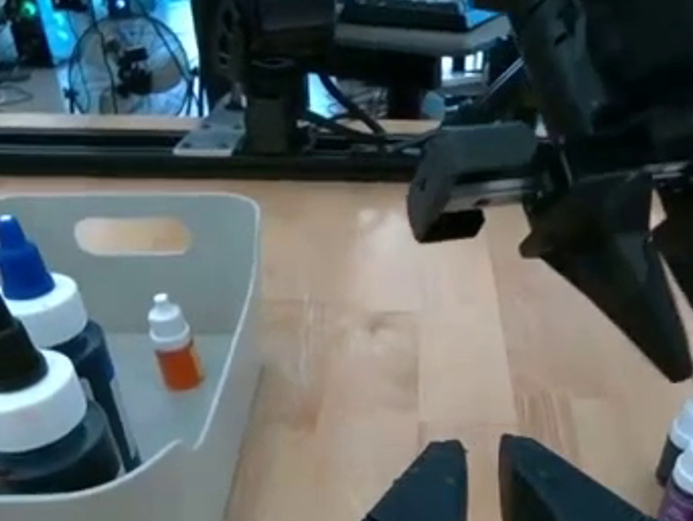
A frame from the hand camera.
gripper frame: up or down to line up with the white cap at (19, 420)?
down
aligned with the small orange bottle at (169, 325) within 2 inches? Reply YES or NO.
NO
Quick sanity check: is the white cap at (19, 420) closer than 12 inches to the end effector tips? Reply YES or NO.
YES
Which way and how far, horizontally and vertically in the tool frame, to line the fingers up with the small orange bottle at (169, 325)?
4.9 inches left, then 1.6 inches down
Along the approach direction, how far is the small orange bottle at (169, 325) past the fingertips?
approximately 7.4 inches
